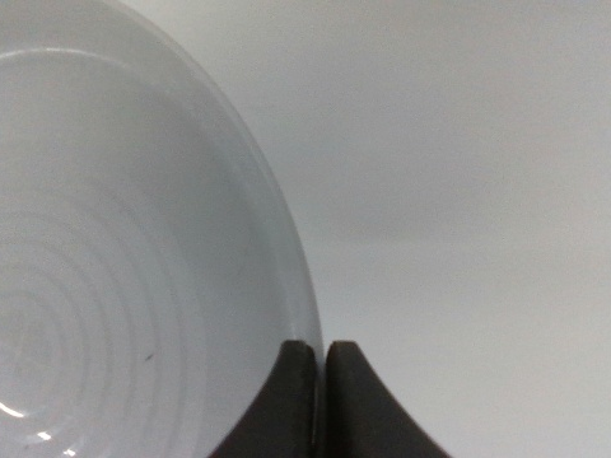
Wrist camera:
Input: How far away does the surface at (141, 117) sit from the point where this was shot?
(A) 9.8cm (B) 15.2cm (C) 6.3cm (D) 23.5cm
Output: (B) 15.2cm
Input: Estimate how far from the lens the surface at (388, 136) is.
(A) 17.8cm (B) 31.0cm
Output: (B) 31.0cm
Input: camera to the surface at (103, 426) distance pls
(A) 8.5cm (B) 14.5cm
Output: (B) 14.5cm
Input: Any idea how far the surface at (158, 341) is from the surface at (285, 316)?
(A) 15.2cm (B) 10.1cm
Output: (A) 15.2cm
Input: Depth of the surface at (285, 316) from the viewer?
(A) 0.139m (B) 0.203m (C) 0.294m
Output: (C) 0.294m
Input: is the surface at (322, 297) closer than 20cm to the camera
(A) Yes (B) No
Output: (B) No
